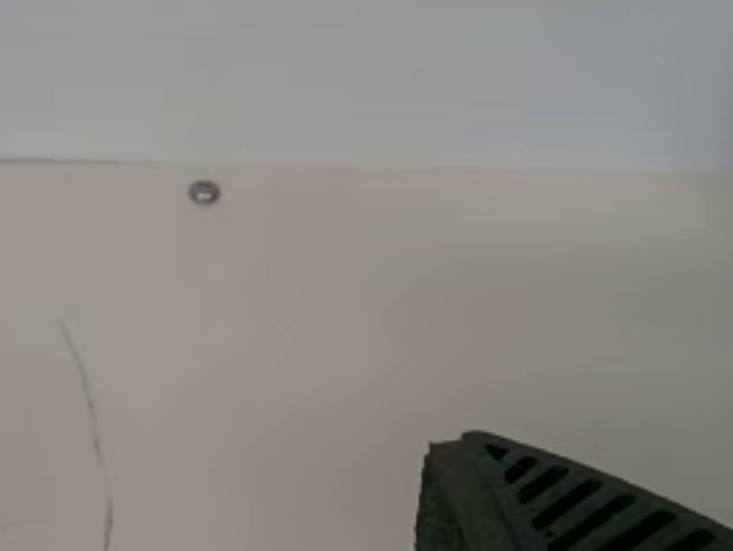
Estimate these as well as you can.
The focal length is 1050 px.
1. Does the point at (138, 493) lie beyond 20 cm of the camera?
yes
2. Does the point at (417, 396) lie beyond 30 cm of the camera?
yes
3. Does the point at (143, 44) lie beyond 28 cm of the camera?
yes
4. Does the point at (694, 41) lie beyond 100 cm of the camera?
no
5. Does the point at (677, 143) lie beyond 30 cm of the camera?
yes
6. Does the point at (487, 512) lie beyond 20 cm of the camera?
no
